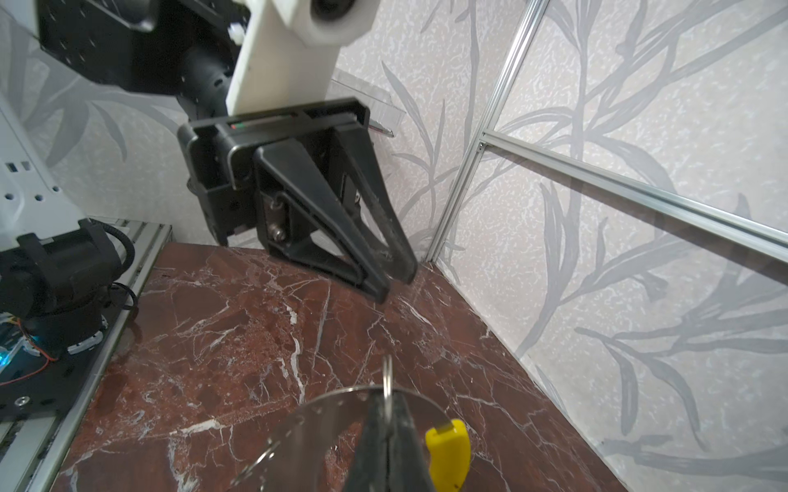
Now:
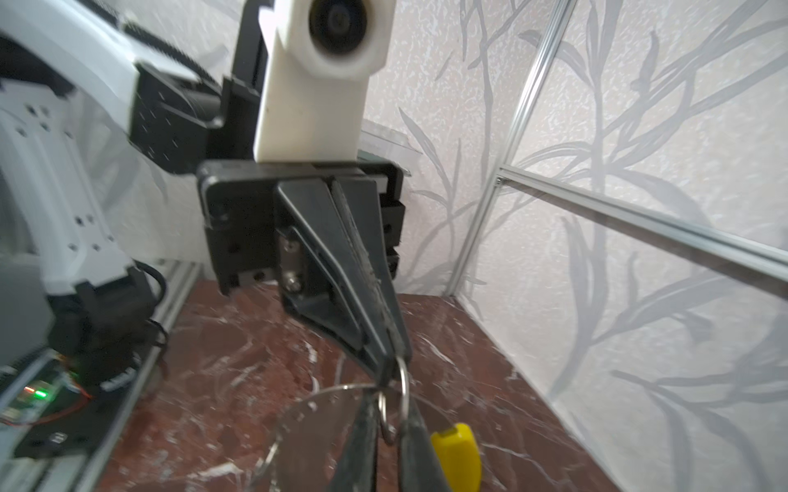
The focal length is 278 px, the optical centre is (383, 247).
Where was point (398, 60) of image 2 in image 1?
[382, 7]
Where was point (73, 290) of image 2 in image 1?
[17, 244]
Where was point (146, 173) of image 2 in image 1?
[98, 121]
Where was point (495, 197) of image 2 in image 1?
[477, 163]
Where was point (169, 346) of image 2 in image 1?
[139, 309]
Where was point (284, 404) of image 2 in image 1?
[266, 364]
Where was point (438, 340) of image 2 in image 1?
[417, 302]
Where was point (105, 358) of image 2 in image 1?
[68, 320]
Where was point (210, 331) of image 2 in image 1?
[184, 294]
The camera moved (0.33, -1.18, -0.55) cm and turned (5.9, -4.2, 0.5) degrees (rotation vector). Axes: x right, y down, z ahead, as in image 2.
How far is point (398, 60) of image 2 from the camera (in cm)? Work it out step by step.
Same point in image 1: (382, 7)
Lens distortion: small, but non-square pixels can throw off triangulation
Estimated depth ≈ 63.3 cm
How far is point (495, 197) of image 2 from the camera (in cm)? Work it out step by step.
Same point in image 1: (477, 163)
Lens distortion: small
Without the rotation = (477, 163) rotated by (-5.9, 4.2, -0.5) degrees = (497, 191)
Parallax in y = 191 - 197 = -6 px, too small to triangulate
Estimated depth ≈ 82.1 cm
